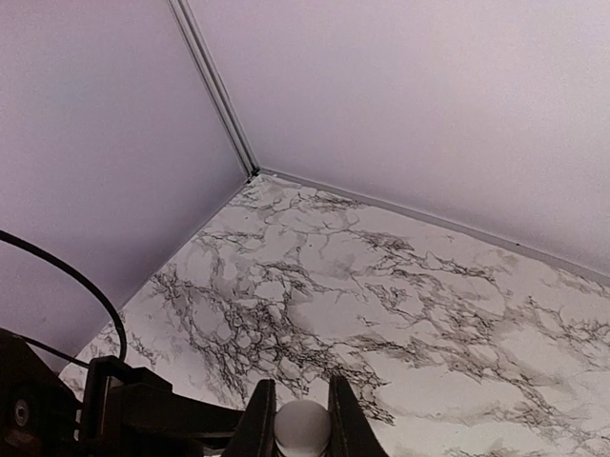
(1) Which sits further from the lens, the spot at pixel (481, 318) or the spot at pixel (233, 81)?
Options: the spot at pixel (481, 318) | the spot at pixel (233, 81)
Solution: the spot at pixel (233, 81)
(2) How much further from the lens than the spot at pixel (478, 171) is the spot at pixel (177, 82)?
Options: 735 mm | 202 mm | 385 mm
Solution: 202 mm
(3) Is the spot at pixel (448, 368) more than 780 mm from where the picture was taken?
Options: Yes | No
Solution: No
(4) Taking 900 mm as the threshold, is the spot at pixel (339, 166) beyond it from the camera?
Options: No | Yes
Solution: No
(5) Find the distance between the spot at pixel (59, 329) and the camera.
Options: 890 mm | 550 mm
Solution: 550 mm
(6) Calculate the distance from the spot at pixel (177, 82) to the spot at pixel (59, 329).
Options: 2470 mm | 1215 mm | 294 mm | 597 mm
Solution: 597 mm
